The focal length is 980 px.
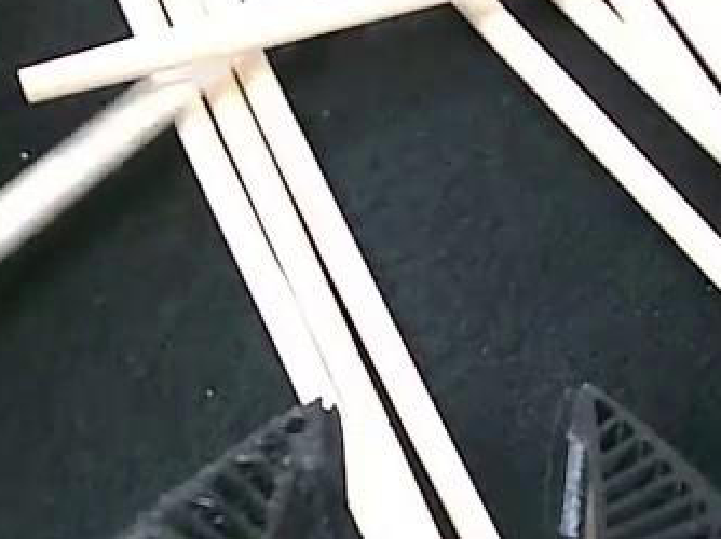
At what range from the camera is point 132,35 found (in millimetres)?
166

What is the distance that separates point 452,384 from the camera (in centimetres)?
16.5

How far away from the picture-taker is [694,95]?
164 millimetres

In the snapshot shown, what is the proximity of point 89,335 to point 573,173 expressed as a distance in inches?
3.37

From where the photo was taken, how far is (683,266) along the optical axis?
0.551 ft

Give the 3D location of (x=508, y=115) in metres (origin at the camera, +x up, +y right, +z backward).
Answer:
(0.027, 0.025, -0.168)

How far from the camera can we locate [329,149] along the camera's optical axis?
166mm

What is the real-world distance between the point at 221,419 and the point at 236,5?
68 mm

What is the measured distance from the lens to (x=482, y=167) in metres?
0.167

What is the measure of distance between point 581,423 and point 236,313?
0.209ft

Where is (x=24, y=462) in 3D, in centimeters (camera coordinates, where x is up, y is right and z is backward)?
(-3.1, -5.4, -16.2)

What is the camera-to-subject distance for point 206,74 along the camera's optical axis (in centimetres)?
16.2

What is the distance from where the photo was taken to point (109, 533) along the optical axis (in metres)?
0.162

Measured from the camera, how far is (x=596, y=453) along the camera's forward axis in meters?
0.120

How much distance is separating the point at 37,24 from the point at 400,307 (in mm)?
75

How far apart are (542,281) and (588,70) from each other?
0.122 feet

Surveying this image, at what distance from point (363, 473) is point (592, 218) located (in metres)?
0.059

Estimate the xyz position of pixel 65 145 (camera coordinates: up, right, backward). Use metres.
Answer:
(0.020, -0.048, -0.165)
